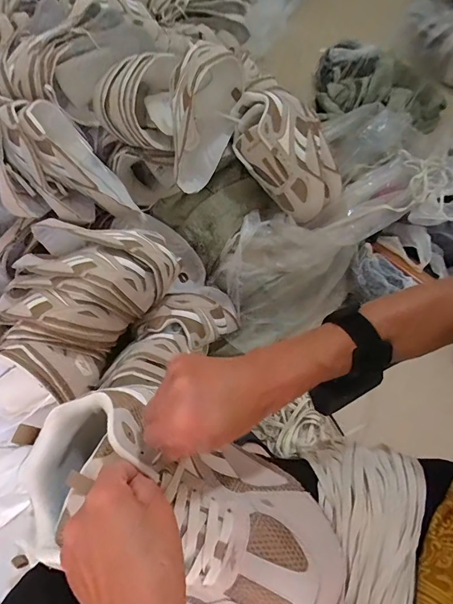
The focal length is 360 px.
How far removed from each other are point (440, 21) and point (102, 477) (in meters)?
1.894

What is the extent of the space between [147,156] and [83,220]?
0.204m

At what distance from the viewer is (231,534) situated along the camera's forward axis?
27.7 cm

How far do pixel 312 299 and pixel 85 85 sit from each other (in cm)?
68.6

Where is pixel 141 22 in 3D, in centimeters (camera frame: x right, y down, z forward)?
(-20.9, -68.6, 87.3)

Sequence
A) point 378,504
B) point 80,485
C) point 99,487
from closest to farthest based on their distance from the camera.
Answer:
1. point 99,487
2. point 80,485
3. point 378,504

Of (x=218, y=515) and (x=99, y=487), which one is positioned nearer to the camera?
(x=99, y=487)

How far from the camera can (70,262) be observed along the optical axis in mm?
588

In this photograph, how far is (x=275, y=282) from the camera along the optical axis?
0.769m

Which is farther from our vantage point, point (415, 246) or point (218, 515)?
point (415, 246)

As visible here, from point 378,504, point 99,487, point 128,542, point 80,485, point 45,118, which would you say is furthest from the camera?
point 45,118

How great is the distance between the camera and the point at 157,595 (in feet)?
0.588

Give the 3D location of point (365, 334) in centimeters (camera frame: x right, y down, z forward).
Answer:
(11.5, 2.7, 29.7)

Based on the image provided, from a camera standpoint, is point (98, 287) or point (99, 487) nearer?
point (99, 487)

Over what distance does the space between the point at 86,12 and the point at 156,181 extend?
337 mm

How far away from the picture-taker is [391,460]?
0.357m

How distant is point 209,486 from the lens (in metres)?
0.294

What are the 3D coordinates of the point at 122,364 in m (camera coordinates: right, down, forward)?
(-0.181, 0.108, 0.619)

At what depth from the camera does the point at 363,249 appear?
787mm

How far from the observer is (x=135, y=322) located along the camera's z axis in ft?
2.217

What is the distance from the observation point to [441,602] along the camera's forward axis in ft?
0.867

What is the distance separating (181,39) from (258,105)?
39.8 centimetres

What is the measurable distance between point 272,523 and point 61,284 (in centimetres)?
46.6
